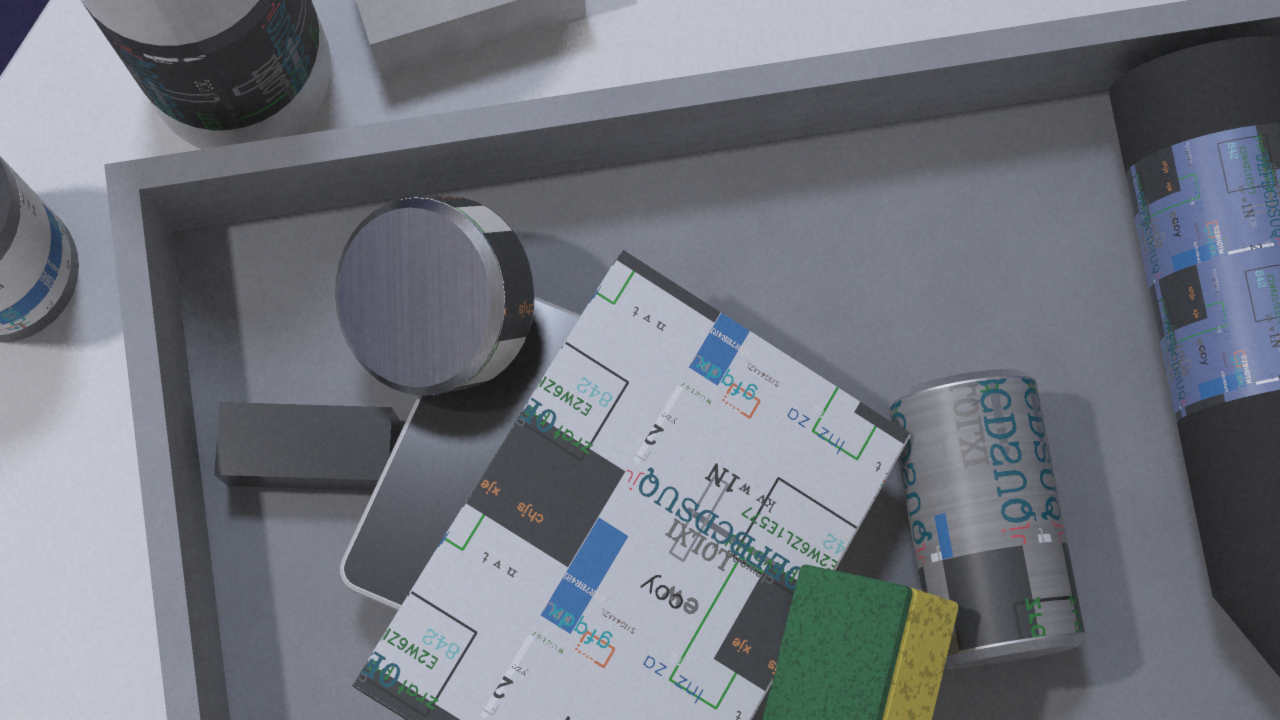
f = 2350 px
The direct distance between the surface at (976, 182) and the block seen at (304, 445) works out to 33.4 cm.
The scene depth at the can seen at (988, 515) is 100.0 cm.
From the lens, the block seen at (304, 445) is about 104.2 cm away.
The z-distance from the camera to the surface at (1100, 650) is 105.3 cm.
A string stretched from the surface at (882, 19) to the can seen at (988, 515) would measure 25.9 cm.
Measured point to point, the surface at (1100, 650) and the surface at (1004, 373) are 13.8 cm apart.
